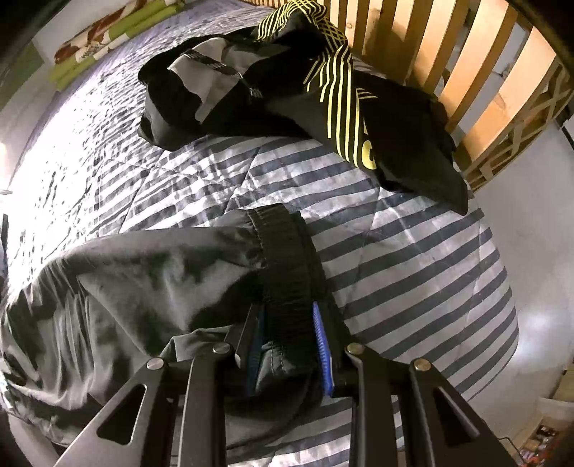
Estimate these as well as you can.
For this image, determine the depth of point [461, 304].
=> roughly 0.134 m
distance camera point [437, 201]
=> roughly 0.158 m
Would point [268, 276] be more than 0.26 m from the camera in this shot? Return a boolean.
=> false
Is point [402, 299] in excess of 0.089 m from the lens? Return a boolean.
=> true
